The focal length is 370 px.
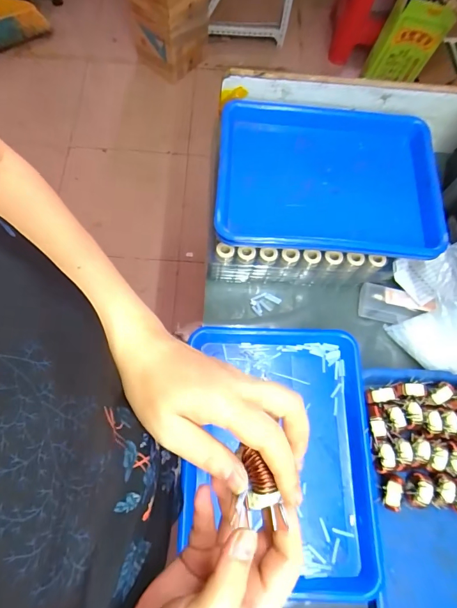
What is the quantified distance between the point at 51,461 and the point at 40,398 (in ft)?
0.099

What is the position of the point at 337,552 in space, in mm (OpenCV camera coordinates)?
(138, 315, 476)

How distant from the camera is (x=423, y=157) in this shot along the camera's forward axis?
573mm

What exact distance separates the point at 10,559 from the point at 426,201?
62.3 centimetres

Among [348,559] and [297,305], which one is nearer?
[348,559]

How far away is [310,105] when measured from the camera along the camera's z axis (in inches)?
22.92

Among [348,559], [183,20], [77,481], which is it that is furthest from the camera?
[183,20]

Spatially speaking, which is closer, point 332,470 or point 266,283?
point 332,470

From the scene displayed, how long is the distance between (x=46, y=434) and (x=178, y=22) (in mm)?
1636

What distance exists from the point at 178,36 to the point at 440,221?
1.371 meters

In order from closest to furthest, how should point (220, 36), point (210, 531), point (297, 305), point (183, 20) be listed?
point (210, 531)
point (297, 305)
point (183, 20)
point (220, 36)

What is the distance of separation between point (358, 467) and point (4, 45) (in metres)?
2.107

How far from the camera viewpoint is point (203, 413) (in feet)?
0.774

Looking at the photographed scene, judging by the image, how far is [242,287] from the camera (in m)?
0.621

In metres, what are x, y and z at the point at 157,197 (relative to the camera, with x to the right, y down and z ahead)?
(-0.293, -0.440, 1.517)

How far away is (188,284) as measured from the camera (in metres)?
1.364

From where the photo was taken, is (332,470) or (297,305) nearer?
(332,470)

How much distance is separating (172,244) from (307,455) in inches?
41.13

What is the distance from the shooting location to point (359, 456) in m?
0.511

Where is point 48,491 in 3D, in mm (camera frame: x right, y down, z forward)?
(-82, 86, 168)

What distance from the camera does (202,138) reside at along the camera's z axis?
4.755 ft

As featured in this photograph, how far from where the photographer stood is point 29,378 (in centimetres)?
16.6

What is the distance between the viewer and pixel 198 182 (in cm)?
148.8
